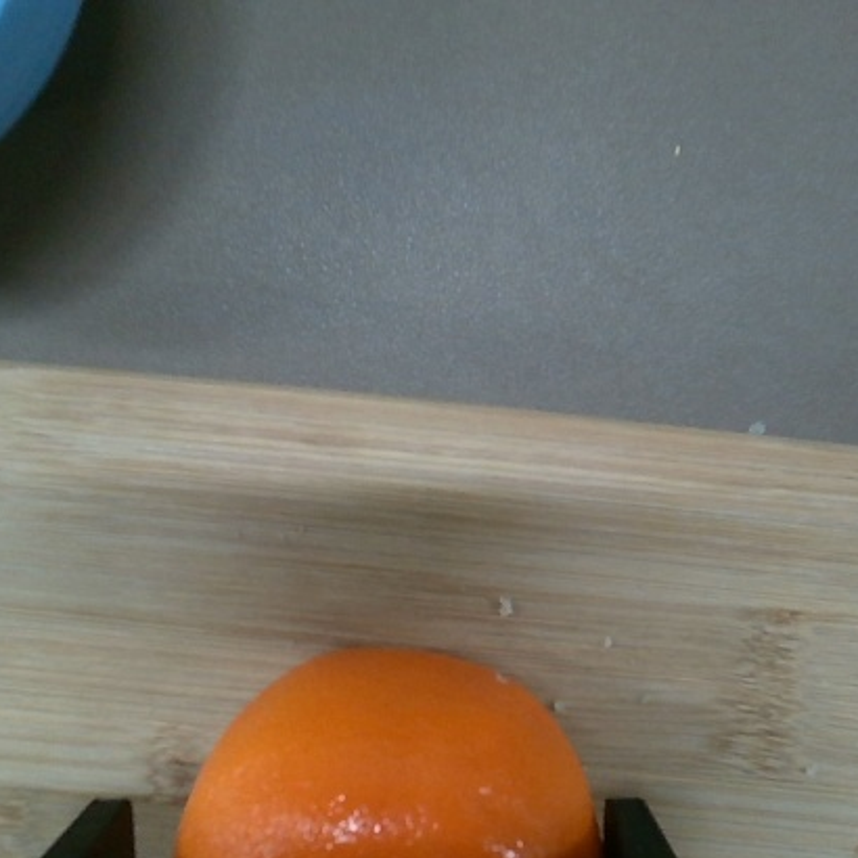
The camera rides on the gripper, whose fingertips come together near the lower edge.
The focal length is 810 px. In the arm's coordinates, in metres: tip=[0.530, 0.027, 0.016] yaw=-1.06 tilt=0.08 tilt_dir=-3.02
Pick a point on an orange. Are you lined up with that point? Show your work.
Orange: at (390, 829)
Spot straight below the gripper: (370, 817)
Gap right in the image ≈ 0.007 m
Gap up in the image ≈ 0.021 m
Image right, in the arm's axes = (cos(yaw), sin(yaw)) = (cos(-1.06), sin(-1.06)) = (0.489, -0.872)
Image up, in the arm's axes = (-sin(yaw), cos(yaw)) = (0.872, 0.489)
Move = gap right * image right + gap up * image up = 0.007 * (0.489, -0.872) + 0.021 * (0.872, 0.489) = (0.022, 0.004) m
New position = tip + move = (0.530, 0.027) + (0.022, 0.004) = (0.552, 0.031) m
Length of the move = sqrt(0.022^2 + 0.004^2) = 0.022 m
Lined up (within 0.02 m)? 0.022 >= 0.02, so no
